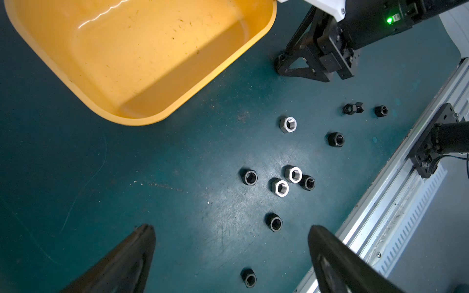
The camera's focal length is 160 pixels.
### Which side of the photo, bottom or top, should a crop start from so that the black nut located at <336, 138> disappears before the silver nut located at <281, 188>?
top

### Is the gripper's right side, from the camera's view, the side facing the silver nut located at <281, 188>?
yes

